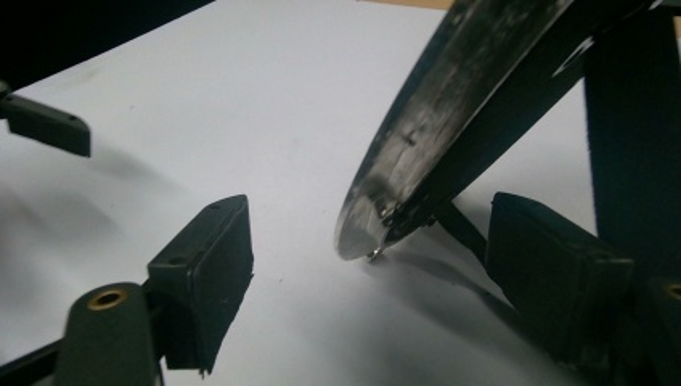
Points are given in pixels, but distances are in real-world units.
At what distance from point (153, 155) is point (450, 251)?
21.0 centimetres

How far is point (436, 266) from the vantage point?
16.1 cm

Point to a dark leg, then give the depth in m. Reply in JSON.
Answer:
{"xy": [461, 230], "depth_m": 0.154}

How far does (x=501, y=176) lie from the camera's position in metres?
0.194

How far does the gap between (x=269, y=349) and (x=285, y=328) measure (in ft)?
0.034

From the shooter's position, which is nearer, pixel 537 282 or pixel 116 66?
pixel 537 282

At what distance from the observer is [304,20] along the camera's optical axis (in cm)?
38.7

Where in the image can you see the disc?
(450, 121)

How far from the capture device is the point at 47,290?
17.7cm

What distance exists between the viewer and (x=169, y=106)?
11.44 inches

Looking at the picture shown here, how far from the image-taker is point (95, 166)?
0.807ft

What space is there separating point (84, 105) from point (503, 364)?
36.8 cm

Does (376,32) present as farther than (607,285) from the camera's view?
Yes

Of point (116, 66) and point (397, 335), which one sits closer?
point (397, 335)

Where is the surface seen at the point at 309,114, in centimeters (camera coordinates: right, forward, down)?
(-2.2, 25.8, -5.9)

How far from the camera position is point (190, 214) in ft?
0.666

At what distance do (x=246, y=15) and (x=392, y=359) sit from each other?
0.419m

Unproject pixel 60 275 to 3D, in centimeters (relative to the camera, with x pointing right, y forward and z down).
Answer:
(-14.7, 18.3, 4.3)

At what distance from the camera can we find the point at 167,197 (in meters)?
0.216
